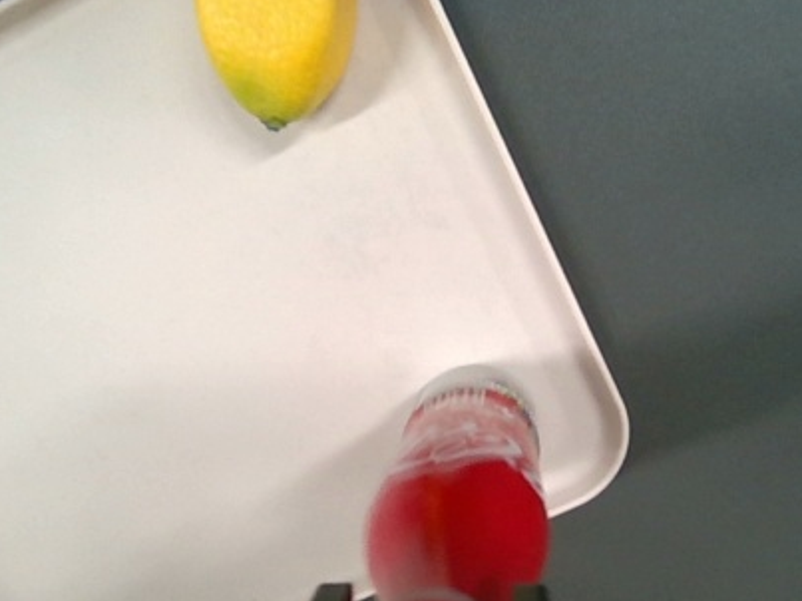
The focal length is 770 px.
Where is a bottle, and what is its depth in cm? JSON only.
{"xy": [456, 522], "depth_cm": 19.5}
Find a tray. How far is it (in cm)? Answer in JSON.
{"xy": [138, 323], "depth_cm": 30.3}
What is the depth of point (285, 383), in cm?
30.9
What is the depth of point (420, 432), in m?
0.253
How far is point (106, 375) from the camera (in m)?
0.308
